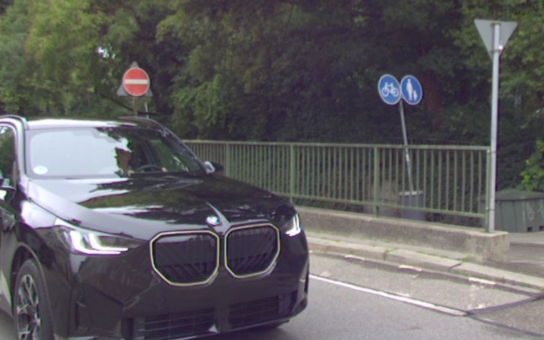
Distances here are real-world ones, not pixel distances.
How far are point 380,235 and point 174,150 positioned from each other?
3958mm

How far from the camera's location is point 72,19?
23.4 meters

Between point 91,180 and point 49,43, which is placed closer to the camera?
point 91,180

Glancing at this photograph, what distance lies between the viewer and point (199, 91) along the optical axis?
2126 centimetres

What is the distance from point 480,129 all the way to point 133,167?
11198 mm

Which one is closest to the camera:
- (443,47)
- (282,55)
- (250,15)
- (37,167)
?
(37,167)

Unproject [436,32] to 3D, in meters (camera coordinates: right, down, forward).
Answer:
(4.04, -3.27, 16.92)

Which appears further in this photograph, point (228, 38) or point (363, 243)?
point (228, 38)

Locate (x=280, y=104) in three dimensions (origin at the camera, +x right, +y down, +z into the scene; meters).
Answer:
(0.28, -1.95, 21.36)

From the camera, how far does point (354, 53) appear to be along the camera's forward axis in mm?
15463

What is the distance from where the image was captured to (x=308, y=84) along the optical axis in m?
19.5

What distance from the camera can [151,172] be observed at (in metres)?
6.41

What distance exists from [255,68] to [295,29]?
2.58 meters

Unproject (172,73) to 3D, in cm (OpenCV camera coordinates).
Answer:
(-352, -341, 2543)

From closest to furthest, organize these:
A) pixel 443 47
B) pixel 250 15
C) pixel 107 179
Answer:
pixel 107 179 < pixel 250 15 < pixel 443 47

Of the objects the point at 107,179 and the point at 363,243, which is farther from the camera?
the point at 363,243

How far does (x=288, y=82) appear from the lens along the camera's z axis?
2081 centimetres

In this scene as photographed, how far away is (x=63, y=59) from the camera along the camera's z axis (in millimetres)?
23990

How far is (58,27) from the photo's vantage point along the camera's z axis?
2328 centimetres

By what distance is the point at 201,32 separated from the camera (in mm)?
15340

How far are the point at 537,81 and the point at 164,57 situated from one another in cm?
1513

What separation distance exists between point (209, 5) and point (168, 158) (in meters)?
10.6

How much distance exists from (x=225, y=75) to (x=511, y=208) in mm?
7994
